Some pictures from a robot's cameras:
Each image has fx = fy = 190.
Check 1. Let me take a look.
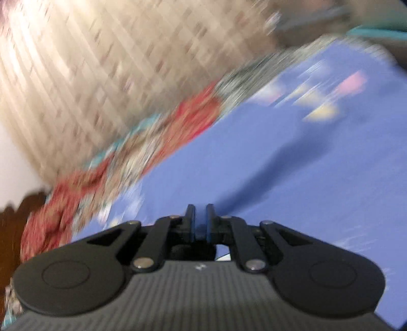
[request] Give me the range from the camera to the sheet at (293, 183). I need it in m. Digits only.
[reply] 0.334
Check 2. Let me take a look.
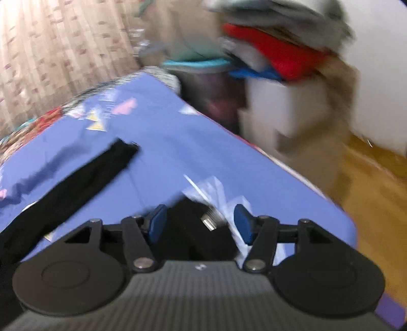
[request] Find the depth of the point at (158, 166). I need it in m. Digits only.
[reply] 0.416
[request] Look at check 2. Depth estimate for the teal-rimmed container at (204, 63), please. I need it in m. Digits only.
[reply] 0.475
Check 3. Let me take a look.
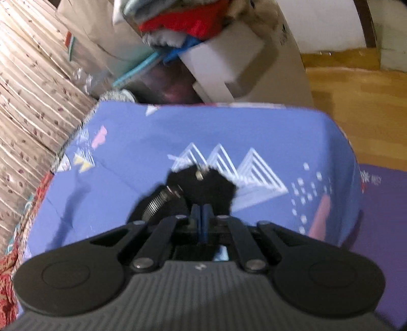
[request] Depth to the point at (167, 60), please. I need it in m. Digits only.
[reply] 0.411
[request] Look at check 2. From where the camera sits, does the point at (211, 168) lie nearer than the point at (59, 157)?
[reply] Yes
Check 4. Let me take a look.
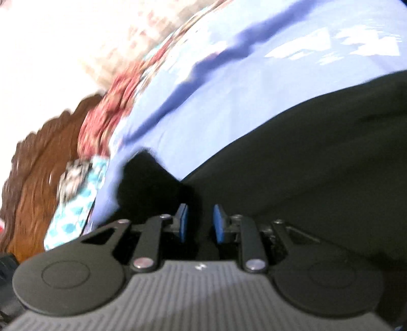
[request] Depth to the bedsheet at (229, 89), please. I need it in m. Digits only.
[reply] 0.471
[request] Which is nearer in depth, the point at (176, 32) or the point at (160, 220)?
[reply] point at (160, 220)
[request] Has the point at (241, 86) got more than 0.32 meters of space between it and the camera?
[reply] Yes
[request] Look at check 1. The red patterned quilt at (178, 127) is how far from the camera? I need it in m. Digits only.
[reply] 0.654
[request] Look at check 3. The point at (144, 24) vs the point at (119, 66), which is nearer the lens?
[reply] point at (144, 24)
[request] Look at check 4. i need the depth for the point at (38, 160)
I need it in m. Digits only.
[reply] 0.900
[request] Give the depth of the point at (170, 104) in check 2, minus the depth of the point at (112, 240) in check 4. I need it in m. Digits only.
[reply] 0.508
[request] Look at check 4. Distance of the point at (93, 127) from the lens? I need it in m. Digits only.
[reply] 1.053
